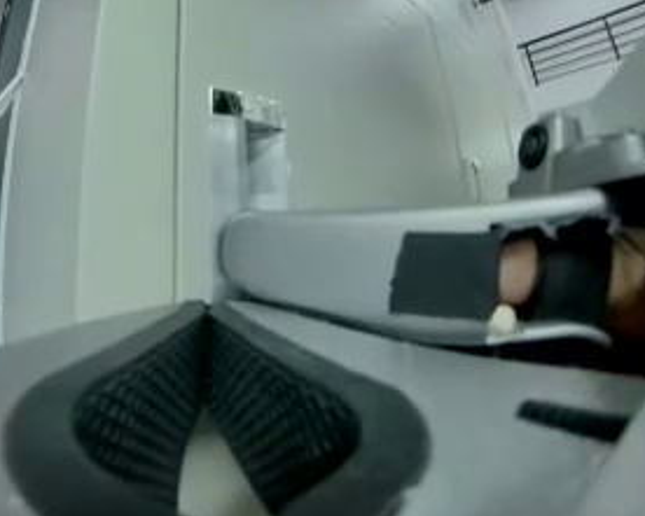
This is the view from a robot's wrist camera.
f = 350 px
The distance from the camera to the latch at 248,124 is 12.7 cm.
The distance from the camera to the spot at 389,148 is 21.7 cm.
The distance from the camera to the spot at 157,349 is 8.8 cm.
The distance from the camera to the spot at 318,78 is 16.4 cm.
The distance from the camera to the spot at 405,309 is 8.6 cm.
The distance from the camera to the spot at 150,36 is 9.1 cm.
